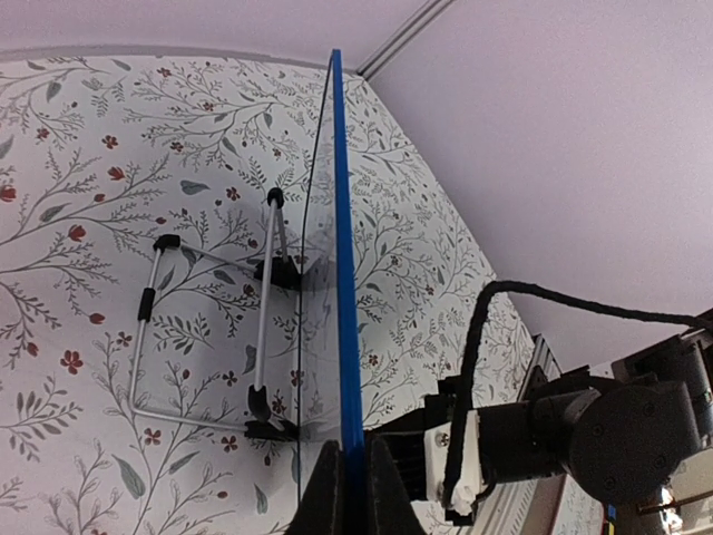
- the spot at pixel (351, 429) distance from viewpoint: 9.5 centimetres.
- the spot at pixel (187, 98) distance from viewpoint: 39.9 centimetres.
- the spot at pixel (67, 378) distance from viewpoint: 20.5 centimetres.
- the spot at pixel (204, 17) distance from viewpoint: 42.0 centimetres.
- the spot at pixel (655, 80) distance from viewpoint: 49.2 centimetres.
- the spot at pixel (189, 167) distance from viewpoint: 36.0 centimetres.
